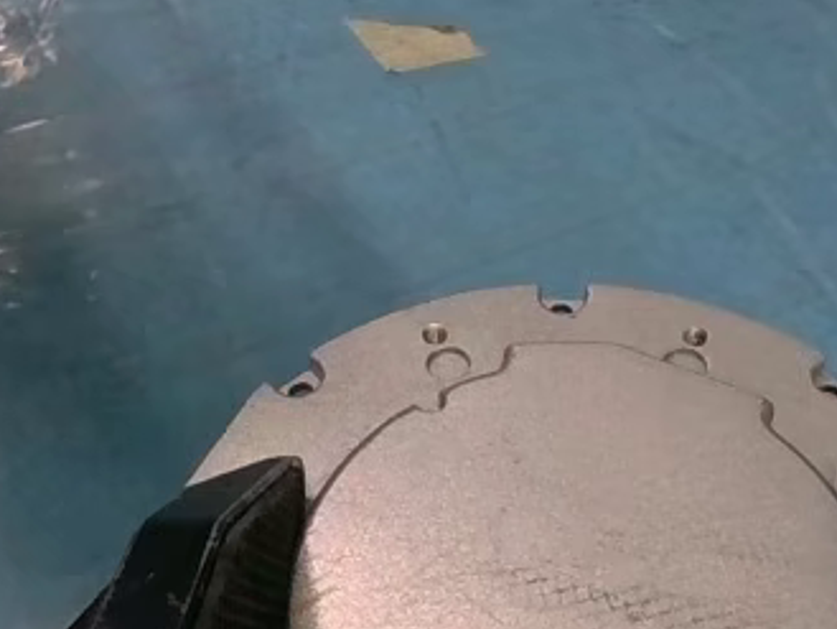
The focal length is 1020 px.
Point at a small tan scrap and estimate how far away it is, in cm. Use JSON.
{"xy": [413, 44], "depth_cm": 24.0}
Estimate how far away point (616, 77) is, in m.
0.23
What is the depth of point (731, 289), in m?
0.18
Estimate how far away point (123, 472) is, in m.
0.15
